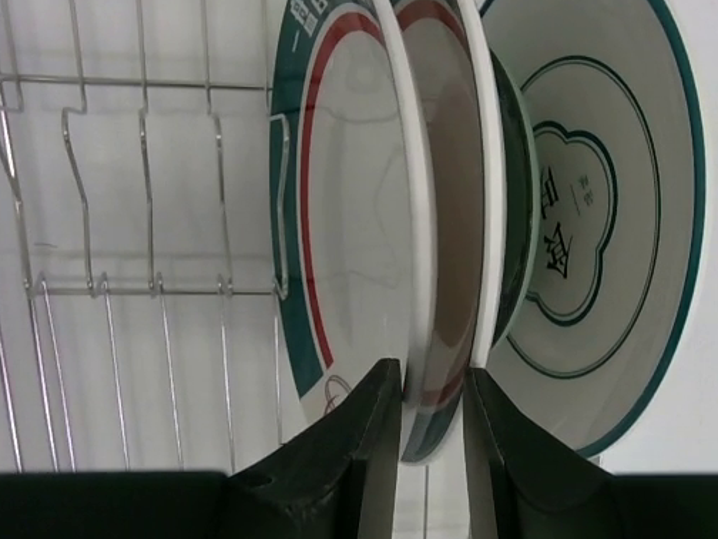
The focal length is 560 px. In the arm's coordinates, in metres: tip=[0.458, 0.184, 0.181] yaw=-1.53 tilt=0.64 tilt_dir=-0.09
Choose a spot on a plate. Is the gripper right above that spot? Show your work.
Plate: pixel (604, 79)
Going straight down, the gripper lands at: (425, 377)
Gap right in the image ≈ 0.064 m
Gap up in the image ≈ 0.082 m
Image right, in the arm's axes = (cos(yaw), sin(yaw)) = (cos(-1.53), sin(-1.53)) = (0.041, -0.999)
Image up, in the arm's axes = (-sin(yaw), cos(yaw)) = (0.999, 0.041)
Move = gap right * image right + gap up * image up = 0.064 * (0.041, -0.999) + 0.082 * (0.999, 0.041) = (0.085, -0.061) m
New position = tip + move = (0.458, 0.184) + (0.085, -0.061) = (0.543, 0.123) m
Distance to move = sqrt(0.085^2 + (-0.061)^2) = 0.105 m
Lined up (within 0.02 m)? 0.105 >= 0.02, so no
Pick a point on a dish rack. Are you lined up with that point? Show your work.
Dish rack: pixel (123, 60)
Going straight down, the gripper lands at: (425, 377)
Gap right in the image ≈ -0.144 m
Gap up in the image ≈ 0.113 m
Image right, in the arm's axes = (cos(yaw), sin(yaw)) = (cos(-1.53), sin(-1.53)) = (0.041, -0.999)
Image up, in the arm's axes = (-sin(yaw), cos(yaw)) = (0.999, 0.041)
Move = gap right * image right + gap up * image up = -0.144 * (0.041, -0.999) + 0.113 * (0.999, 0.041) = (0.107, 0.148) m
New position = tip + move = (0.458, 0.184) + (0.107, 0.148) = (0.565, 0.332) m
Distance to move = sqrt(0.107^2 + 0.148^2) = 0.183 m
Lined up (within 0.02 m)? 0.183 >= 0.02, so no
